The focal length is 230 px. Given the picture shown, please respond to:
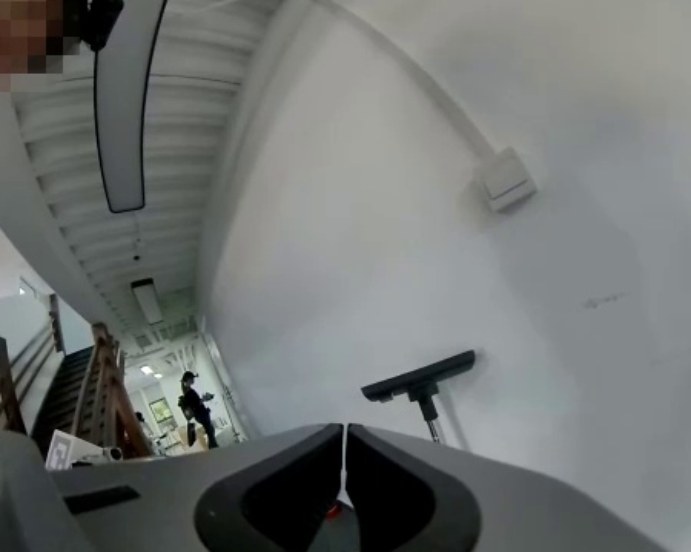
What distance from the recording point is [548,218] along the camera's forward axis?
341mm

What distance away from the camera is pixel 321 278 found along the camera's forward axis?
2.777 ft

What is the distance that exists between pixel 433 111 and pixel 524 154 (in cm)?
21.9

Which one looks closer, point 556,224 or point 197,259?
point 556,224

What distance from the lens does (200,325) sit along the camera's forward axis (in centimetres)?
325.1

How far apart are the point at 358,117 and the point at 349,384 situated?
90.4cm

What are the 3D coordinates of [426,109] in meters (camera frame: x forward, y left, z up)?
(0.469, -0.178, 0.385)

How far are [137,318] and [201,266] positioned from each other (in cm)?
148.0

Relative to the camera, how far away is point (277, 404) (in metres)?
1.500

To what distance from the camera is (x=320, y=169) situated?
751mm

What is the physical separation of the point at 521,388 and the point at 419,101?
691 millimetres

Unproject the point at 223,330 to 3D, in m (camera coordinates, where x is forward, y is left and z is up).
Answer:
(2.167, 1.250, -0.527)

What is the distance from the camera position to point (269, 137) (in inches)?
37.03

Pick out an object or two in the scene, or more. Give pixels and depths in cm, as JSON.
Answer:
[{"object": "nozzle", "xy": [418, 373], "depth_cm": 47.0}]

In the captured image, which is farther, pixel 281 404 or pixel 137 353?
pixel 137 353

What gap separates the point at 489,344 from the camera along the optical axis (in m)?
0.452

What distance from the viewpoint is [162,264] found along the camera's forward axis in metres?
2.160

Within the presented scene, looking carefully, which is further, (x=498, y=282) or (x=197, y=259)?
(x=197, y=259)
